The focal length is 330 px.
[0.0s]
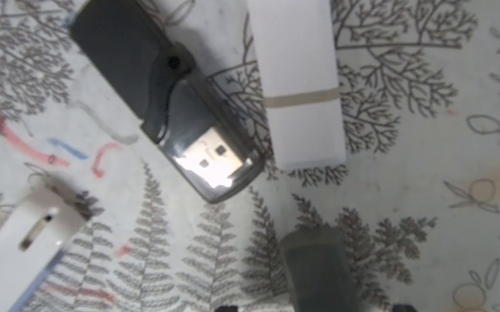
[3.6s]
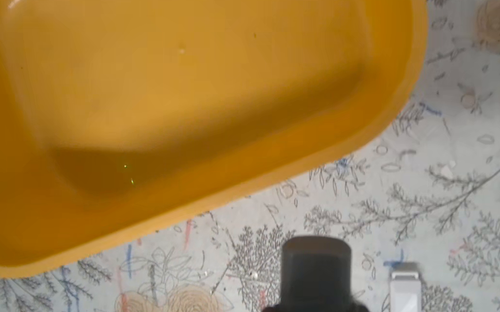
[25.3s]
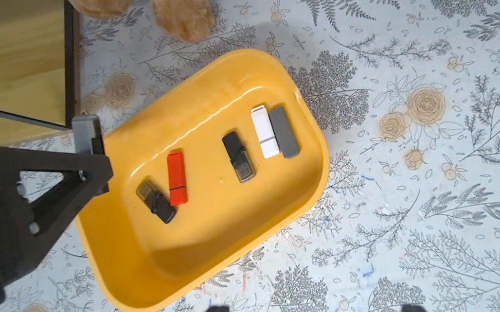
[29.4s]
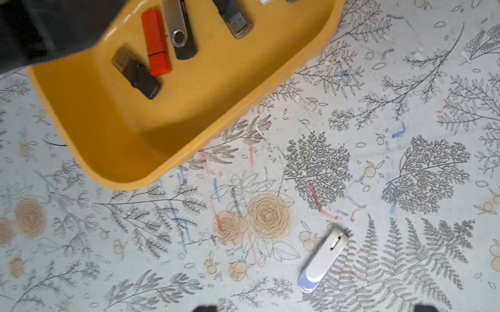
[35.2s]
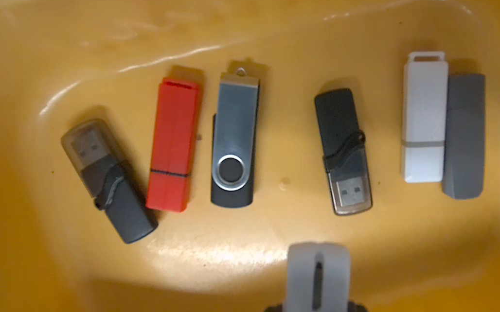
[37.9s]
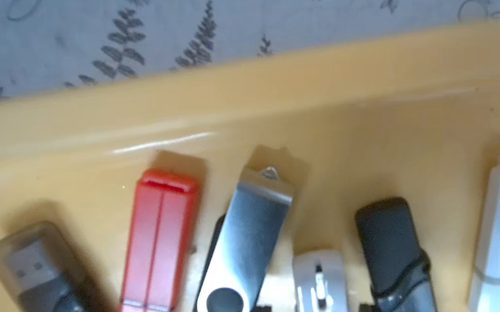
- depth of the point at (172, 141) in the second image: 21.5 centimeters
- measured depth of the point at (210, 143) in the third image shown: 39.2 centimeters
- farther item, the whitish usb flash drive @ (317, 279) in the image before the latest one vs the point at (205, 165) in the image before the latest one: the point at (205, 165) in the image before the latest one
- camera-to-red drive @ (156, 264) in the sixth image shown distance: 10.9 centimeters
